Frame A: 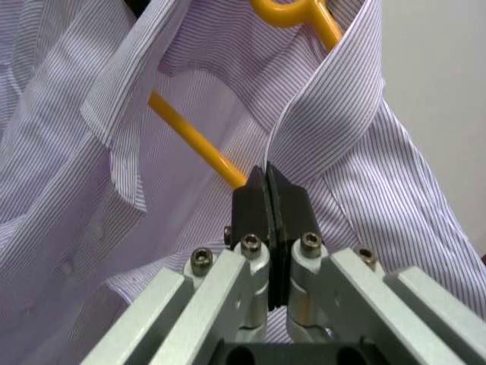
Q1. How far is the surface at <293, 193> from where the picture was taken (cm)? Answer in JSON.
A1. {"value_cm": 11}

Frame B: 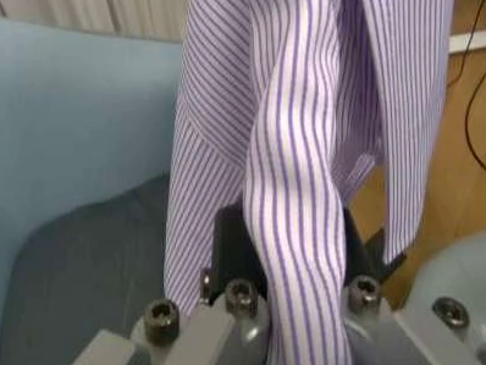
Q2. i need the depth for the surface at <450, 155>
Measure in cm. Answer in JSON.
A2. {"value_cm": 123}

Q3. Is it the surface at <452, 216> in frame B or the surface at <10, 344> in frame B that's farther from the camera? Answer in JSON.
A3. {"value": "surface at <452, 216> in frame B"}

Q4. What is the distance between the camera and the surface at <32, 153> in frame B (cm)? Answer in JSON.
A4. {"value_cm": 64}

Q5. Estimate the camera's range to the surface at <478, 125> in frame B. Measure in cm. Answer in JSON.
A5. {"value_cm": 127}

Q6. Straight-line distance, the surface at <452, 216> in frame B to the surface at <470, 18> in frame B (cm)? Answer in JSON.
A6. {"value_cm": 68}

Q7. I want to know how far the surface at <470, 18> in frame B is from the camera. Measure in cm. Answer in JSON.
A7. {"value_cm": 149}

